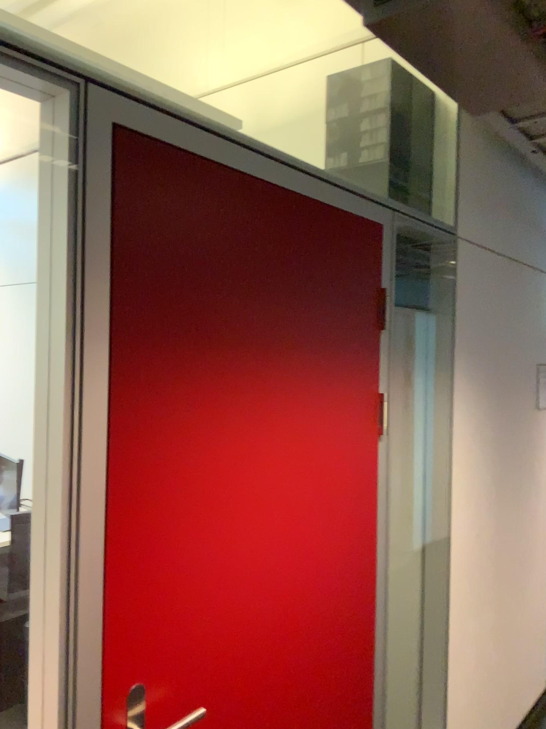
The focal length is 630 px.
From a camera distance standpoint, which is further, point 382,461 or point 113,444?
point 382,461

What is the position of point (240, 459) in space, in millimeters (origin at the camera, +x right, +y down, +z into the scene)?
(-69, 202, 1347)

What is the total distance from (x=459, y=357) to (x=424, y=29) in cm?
145

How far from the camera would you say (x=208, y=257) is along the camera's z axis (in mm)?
1244

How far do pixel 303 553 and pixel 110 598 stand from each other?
1.89 feet

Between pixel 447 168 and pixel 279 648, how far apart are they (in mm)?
1698

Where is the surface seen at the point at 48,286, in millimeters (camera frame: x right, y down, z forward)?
(-378, -130, 1055)

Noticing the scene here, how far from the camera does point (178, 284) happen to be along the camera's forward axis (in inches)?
46.4

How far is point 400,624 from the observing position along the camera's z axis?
2.18 m

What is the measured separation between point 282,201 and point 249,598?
890mm

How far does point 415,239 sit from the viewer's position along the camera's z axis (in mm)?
2190

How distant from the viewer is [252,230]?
1354 millimetres

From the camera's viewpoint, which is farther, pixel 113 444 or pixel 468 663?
pixel 468 663

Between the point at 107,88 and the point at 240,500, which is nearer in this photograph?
the point at 107,88

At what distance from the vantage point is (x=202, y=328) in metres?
1.23

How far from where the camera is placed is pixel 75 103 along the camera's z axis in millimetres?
1011

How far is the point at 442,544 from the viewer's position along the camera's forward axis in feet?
7.39

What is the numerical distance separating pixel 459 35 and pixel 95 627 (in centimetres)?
115

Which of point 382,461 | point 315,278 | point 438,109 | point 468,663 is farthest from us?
point 468,663

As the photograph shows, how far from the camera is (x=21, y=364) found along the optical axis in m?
4.21

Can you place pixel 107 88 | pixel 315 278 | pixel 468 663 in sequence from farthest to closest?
pixel 468 663 > pixel 315 278 > pixel 107 88

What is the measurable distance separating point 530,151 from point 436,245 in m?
0.51

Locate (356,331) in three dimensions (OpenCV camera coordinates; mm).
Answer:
(226, -90, 1702)
